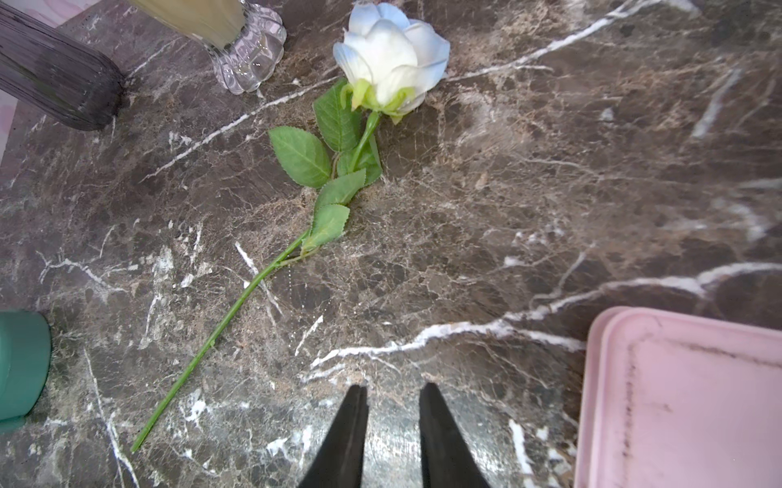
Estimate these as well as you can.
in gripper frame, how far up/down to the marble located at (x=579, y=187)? up 4.1 cm
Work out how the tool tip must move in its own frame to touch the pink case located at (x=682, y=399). right 12.8 cm, down 2.2 cm, forward 1.7 cm
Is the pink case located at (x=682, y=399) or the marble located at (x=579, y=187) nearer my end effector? pink case
